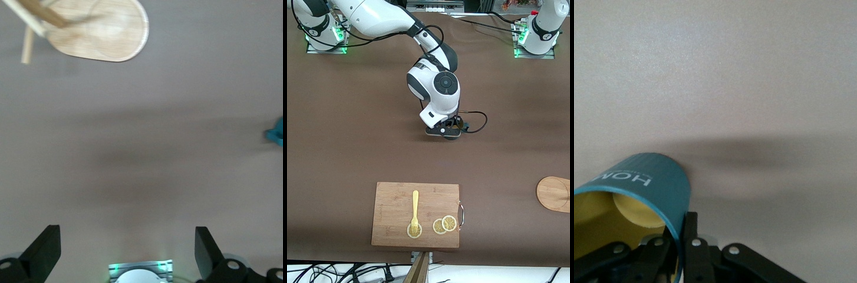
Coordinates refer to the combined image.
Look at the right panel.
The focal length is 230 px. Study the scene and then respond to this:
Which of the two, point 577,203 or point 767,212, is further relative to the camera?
point 767,212

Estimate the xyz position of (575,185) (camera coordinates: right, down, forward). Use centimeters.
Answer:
(-13.3, 4.2, 20.6)

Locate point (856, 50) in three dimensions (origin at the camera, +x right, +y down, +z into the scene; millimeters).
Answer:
(117, -76, 197)

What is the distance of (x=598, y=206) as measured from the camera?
180 mm

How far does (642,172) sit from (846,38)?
7.67 inches

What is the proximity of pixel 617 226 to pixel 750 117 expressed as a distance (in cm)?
14.9

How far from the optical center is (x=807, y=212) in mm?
219

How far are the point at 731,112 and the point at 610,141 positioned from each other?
0.112 m

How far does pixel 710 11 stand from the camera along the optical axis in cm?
18.7

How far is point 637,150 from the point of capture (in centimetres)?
20.3

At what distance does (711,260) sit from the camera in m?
0.107

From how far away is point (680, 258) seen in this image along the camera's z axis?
0.396 feet

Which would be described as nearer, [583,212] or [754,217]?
[583,212]

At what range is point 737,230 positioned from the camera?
8.61 inches

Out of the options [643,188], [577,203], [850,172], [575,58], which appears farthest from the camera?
[850,172]

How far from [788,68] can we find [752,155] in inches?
3.14

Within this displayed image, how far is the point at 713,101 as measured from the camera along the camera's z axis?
199mm
